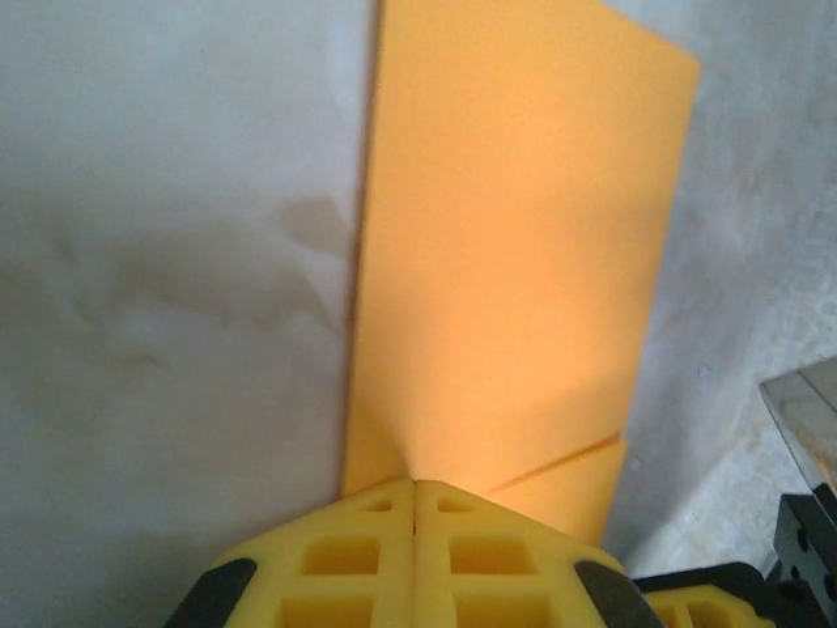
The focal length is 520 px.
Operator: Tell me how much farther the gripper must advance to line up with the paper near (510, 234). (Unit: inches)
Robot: roughly 0.9 inches
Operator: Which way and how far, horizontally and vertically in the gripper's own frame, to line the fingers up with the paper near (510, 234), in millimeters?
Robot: right by 18 millimeters, up by 44 millimeters
